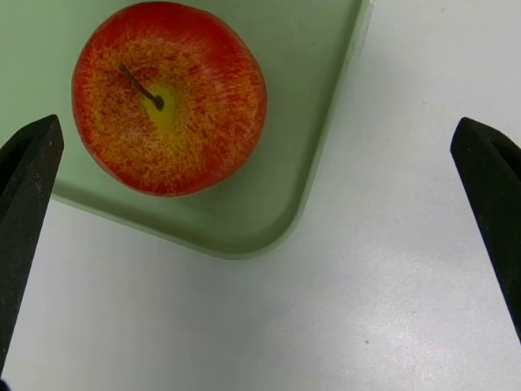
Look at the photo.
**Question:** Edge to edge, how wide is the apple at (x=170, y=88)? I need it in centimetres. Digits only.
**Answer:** 7.4

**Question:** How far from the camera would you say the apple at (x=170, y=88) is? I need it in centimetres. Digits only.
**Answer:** 19.1

